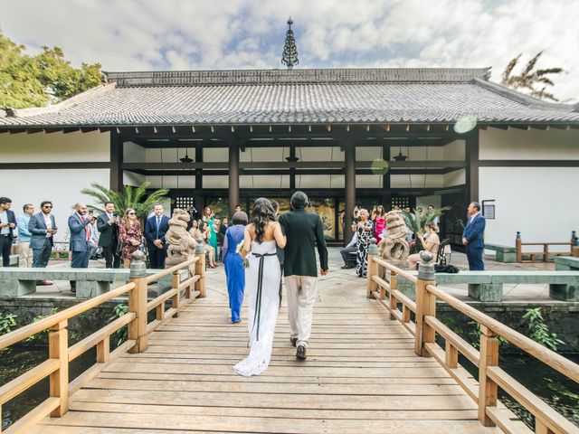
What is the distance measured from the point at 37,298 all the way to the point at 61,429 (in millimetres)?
4148

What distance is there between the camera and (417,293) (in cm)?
353

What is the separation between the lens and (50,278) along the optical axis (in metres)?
5.11

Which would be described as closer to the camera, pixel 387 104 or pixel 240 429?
pixel 240 429

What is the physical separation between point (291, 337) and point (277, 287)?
33.2 inches

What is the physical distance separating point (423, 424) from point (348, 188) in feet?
26.4

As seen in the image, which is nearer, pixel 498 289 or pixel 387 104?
pixel 498 289

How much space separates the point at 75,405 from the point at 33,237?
4967 mm

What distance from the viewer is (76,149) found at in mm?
10109

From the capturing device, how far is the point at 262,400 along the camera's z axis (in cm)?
268

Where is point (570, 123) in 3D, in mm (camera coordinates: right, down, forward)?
(8335, -2778, 8641)

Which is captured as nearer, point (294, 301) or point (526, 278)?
point (294, 301)

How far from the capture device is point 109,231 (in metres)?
6.40

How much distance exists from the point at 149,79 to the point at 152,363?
1592cm

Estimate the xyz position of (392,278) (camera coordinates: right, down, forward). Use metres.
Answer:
(1.60, 0.96, 4.53)

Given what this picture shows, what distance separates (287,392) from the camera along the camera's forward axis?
2.79m

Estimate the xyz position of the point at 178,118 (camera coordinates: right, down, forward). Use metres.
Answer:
(-3.59, -3.18, 9.44)

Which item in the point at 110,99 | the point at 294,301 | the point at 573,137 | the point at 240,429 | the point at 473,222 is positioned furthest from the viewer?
the point at 110,99

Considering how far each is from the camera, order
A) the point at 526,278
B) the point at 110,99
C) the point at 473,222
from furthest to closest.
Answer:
the point at 110,99 → the point at 473,222 → the point at 526,278

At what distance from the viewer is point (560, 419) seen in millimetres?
1746

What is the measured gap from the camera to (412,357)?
11.3 feet

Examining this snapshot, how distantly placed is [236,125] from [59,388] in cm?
784

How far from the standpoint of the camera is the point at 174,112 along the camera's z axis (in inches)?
429
